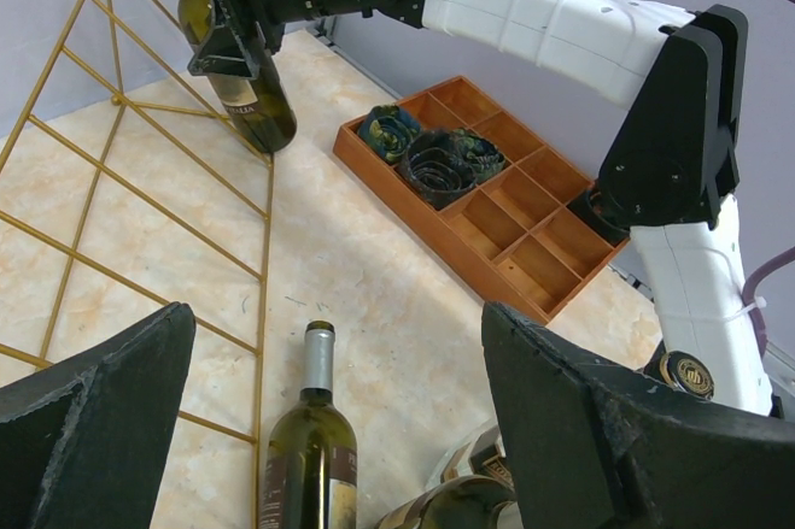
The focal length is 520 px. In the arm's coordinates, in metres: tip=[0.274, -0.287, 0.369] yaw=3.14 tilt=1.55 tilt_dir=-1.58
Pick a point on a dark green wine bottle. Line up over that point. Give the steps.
Dark green wine bottle: pixel (307, 510)
Spot straight below the gripper: below the image
Offset right in the image ≈ 0.040 m
Offset up in the image ≈ 0.010 m
Image right, in the arm's axes = (cos(yaw), sin(yaw)) = (cos(3.14), sin(3.14)) = (-1.000, 0.002)
Image up, in the arm's axes = (-sin(yaw), cos(yaw)) = (-0.002, -1.000)
Move = offset right * image right + offset up * image up = 0.040 * (-1.000, 0.002) + 0.010 * (-0.002, -1.000) = (-0.040, -0.010) m
Target = tip + move = (0.274, -0.287) + (-0.040, -0.010) = (0.234, -0.297) m
Distance to move = sqrt((-0.040)^2 + (-0.010)^2) = 0.041 m
Lined up already (within 0.02 m)? 0.041 >= 0.02, so no
